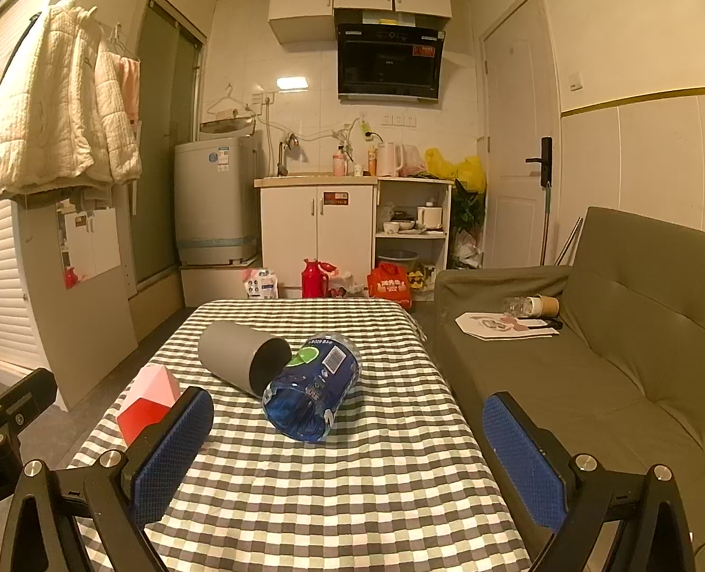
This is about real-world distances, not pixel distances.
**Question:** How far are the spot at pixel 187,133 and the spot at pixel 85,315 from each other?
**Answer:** About 1588 millimeters.

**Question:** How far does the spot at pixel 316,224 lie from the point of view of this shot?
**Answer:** About 1974 millimeters.

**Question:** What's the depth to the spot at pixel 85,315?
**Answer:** About 1031 millimeters.

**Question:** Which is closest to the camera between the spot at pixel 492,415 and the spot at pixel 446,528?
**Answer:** The spot at pixel 492,415.

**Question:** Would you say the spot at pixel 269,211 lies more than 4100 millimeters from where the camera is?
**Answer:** No.

